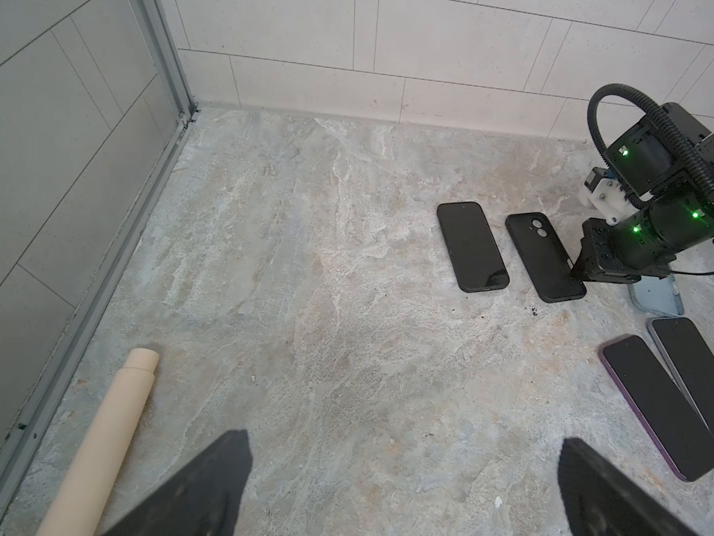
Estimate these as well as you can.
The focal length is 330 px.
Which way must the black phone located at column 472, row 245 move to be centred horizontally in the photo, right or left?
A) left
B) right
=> A) left
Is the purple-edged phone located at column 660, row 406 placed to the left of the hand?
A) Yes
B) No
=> B) No
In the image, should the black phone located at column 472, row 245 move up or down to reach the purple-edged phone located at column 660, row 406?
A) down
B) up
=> A) down
